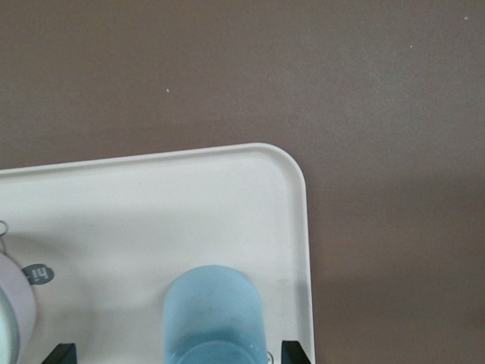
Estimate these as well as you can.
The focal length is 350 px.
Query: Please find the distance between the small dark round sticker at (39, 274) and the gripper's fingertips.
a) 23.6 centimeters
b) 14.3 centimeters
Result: b
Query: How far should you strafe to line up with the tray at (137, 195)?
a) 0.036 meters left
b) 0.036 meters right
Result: a
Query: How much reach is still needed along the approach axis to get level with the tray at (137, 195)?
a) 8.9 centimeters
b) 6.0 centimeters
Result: a
